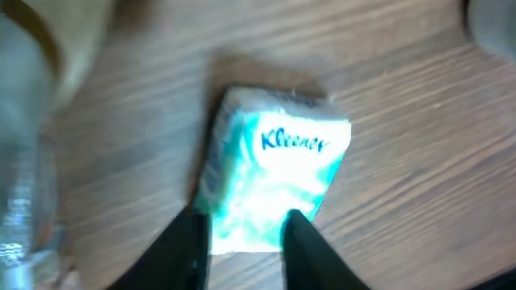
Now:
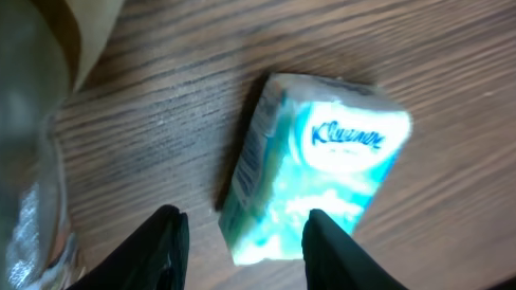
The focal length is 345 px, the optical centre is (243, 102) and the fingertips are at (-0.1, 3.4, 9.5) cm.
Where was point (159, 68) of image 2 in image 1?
[133, 83]
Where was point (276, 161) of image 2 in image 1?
[232, 163]
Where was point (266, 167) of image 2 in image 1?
[225, 169]
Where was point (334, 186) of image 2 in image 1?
[286, 186]
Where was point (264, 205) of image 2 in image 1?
[226, 202]
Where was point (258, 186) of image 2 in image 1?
[220, 185]
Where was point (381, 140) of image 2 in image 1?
[325, 145]
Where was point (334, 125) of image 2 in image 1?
[281, 132]
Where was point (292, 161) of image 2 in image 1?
[245, 163]
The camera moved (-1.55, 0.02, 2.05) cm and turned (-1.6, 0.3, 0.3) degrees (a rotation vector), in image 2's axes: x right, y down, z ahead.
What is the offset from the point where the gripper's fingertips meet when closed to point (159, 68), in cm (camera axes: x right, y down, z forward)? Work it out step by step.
Same point in image 1: (133, 83)
Lens distortion: small
Without the rotation = (133, 83) rotated by (1.6, -0.3, -0.3) degrees = (131, 74)
Disparity in x = 131 - 159 = -28 px
Pixels from centre = 131 - 243 = -112 px
Depth = (focal length * move right - pixels from centre * move ahead) / disparity = (345 * (-1.55) - (-112) * 2.05) / (-28) = (-534.75 - (-229.6)) / (-28) = -305.15 / (-28) = 10.9 cm
Right of the camera = (x - centre x) * depth / focal length = (159 - 243) * 10.9 / 345 = -2.7 cm
Down from the camera = (y - centre y) * depth / focal length = (68 - 102) * 10.9 / 345 = -1.1 cm
Offset = (right, down, depth) - fingertips = (-2.7, -1.1, 10.9) - (-0.1, 3.4, 9.5) = (-2.6, -4.5, 1.4) cm
Is that point where the fingertips would close? no
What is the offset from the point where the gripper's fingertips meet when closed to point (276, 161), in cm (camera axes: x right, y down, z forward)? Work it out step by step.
Same point in image 1: (232, 163)
Lens distortion: small
Without the rotation = (232, 163) rotated by (1.6, -0.3, -0.3) degrees = (231, 153)
Disparity in x = 231 - 276 = -45 px
Pixels from centre = 231 - 243 = -12 px
Depth = (focal length * move right - pixels from centre * move ahead) / disparity = (345 * (-1.55) - (-12) * 2.05) / (-45) = (-534.75 - (-24.6)) / (-45) = -510.15 / (-45) = 11.3 cm
Right of the camera = (x - centre x) * depth / focal length = (276 - 243) * 11.3 / 345 = 1.1 cm
Down from the camera = (y - centre y) * depth / focal length = (161 - 102) * 11.3 / 345 = 1.9 cm
Offset = (right, down, depth) - fingertips = (1.1, 1.9, 11.3) - (-0.1, 3.4, 9.5) = (1.2, -1.5, 1.8) cm
Is that point where the fingertips would close? no
